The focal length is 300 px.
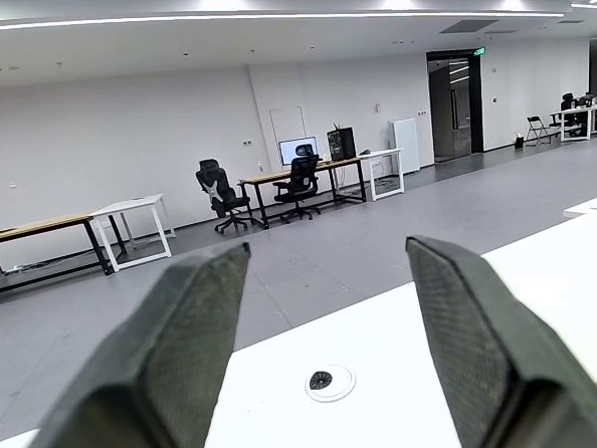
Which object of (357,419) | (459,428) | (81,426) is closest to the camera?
(81,426)

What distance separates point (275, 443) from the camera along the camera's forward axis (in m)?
0.299

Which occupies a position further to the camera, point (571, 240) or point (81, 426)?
point (571, 240)

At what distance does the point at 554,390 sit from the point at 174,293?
69mm

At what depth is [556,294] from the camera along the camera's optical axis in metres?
0.439

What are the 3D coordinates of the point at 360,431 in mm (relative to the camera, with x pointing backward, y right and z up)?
(-294, 62, -207)

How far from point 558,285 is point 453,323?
0.546 metres

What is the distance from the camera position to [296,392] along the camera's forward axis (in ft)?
1.170

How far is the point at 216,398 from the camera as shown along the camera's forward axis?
7.3cm

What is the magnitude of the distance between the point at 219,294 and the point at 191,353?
0.65 inches

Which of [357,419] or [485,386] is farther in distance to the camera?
[357,419]

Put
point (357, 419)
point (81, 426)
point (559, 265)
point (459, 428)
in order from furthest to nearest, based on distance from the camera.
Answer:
point (559, 265)
point (357, 419)
point (459, 428)
point (81, 426)

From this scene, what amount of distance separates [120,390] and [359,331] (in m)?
0.434

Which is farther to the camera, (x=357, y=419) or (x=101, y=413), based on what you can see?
(x=357, y=419)

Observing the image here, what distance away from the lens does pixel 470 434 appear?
6.1 centimetres

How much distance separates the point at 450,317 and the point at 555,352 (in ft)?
0.069

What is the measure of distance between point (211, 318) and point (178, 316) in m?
0.013

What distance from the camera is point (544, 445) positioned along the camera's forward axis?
4.6 cm

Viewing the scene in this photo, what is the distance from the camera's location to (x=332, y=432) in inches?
11.75

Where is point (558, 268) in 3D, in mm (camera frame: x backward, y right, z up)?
(-503, 444, -77)

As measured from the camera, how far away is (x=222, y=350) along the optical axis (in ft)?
0.255

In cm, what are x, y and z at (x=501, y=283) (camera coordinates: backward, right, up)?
(-6.2, 4.3, -1.3)

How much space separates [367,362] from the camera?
0.383m
